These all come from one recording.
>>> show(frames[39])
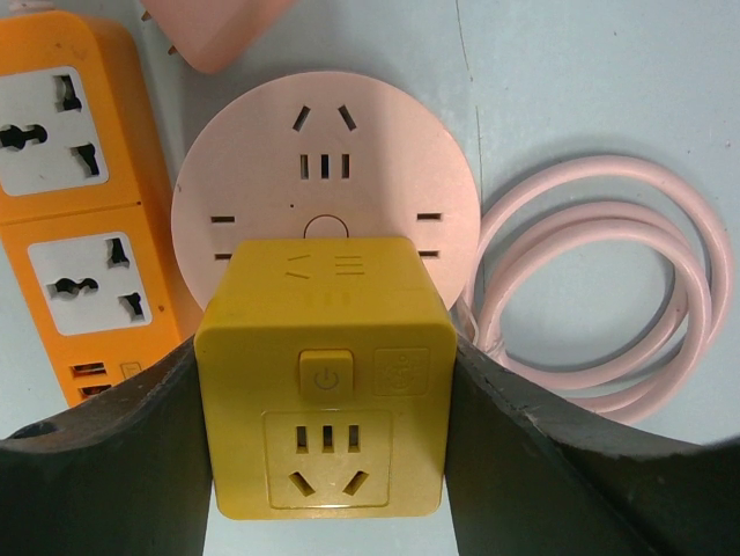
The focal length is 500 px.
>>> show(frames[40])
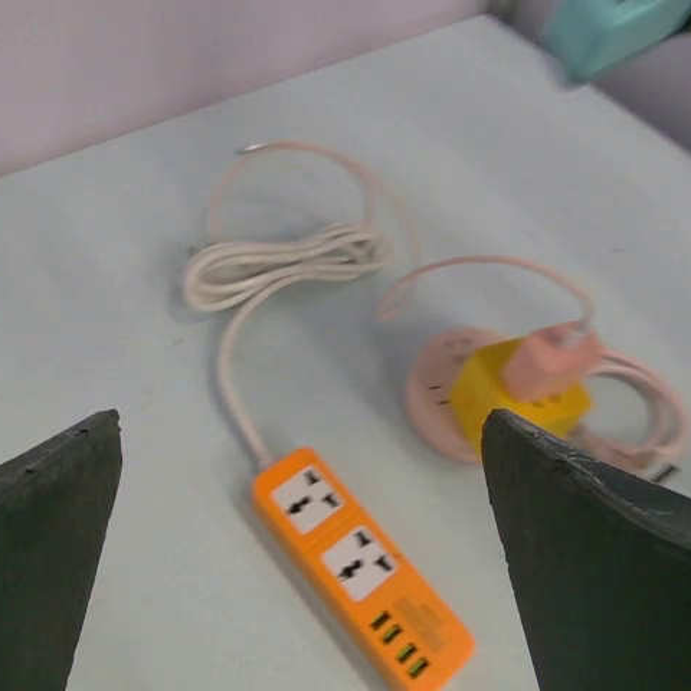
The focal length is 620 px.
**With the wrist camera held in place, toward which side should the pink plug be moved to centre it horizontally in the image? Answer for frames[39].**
right

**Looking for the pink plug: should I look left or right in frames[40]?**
right

